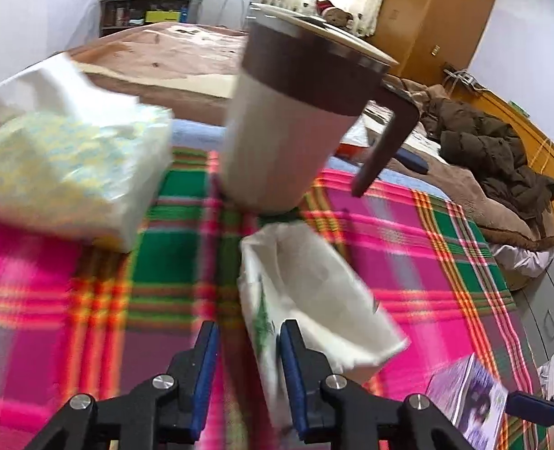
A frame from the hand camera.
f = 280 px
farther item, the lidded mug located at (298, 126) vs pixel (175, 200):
pixel (175, 200)
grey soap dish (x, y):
not found
